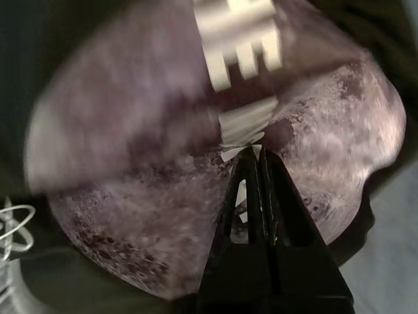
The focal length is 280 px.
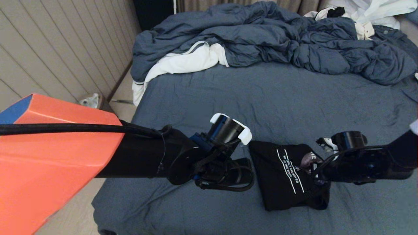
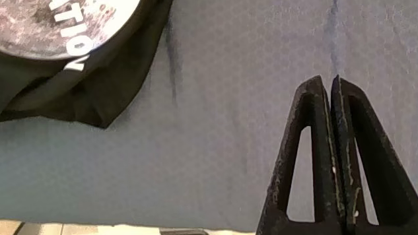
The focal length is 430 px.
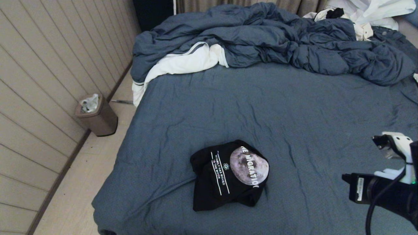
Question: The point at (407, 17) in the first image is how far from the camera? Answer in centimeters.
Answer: 10

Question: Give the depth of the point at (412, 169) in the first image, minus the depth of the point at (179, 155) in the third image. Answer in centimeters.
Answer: -23

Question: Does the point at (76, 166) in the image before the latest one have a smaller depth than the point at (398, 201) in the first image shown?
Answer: no

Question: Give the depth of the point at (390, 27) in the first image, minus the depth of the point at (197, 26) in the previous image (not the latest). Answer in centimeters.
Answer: -23

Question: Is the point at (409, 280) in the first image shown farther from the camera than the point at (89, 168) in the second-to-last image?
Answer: no

